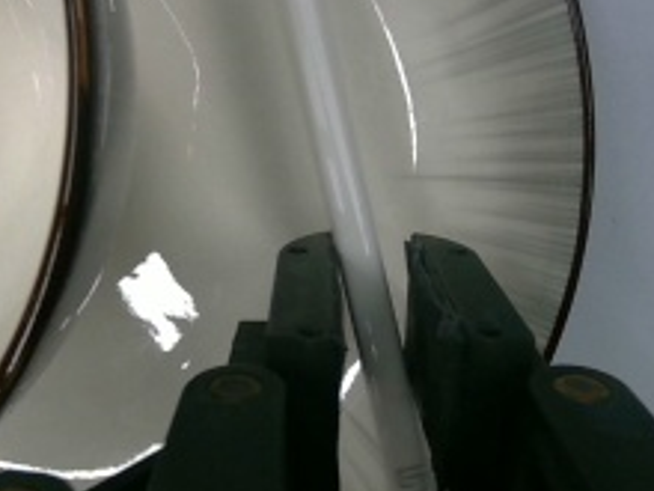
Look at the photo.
distance camera to the plate seen at column 491, row 84:
11 centimeters.
camera-to-point column 334, row 302 distance:
8 centimeters.
camera depth of point column 578, row 120:
11 centimeters.
